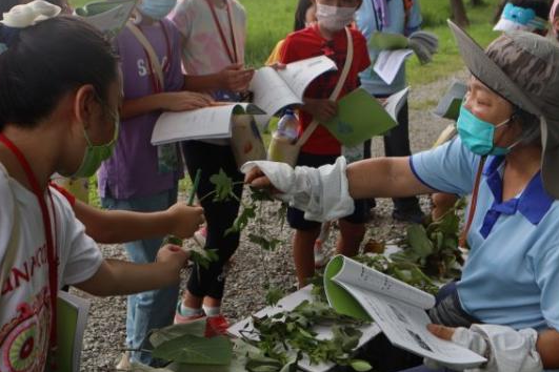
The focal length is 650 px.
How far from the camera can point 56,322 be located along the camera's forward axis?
136 cm

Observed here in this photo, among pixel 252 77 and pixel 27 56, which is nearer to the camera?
pixel 27 56

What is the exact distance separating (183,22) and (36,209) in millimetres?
1897

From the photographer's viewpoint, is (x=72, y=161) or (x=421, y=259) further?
(x=421, y=259)

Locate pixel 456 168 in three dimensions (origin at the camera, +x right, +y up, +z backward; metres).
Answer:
(0.57, 0.06, -2.13)

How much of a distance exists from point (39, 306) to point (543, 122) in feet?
4.21

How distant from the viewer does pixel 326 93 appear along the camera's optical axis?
3.27m

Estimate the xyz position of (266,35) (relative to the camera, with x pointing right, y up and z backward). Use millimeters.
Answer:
(-247, 2943, -12399)

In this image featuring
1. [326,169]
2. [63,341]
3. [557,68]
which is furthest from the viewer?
[326,169]

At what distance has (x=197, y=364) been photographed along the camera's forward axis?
1796 mm

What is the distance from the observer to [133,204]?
264 cm

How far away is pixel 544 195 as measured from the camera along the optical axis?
1.71 meters

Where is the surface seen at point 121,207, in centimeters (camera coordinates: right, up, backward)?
(-65, -9, -265)

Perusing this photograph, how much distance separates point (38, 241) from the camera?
1.17 m

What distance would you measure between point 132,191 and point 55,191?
1.09 metres

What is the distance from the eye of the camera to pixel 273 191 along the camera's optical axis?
7.17 feet

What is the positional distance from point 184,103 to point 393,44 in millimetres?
1895

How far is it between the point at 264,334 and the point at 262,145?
98 centimetres

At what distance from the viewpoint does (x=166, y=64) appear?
269 cm

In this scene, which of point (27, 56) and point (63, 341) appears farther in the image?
point (63, 341)

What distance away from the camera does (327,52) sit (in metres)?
3.30

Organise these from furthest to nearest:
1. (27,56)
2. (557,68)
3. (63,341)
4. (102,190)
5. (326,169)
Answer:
(102,190) → (326,169) → (557,68) → (63,341) → (27,56)

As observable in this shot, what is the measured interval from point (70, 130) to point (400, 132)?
3.73 m
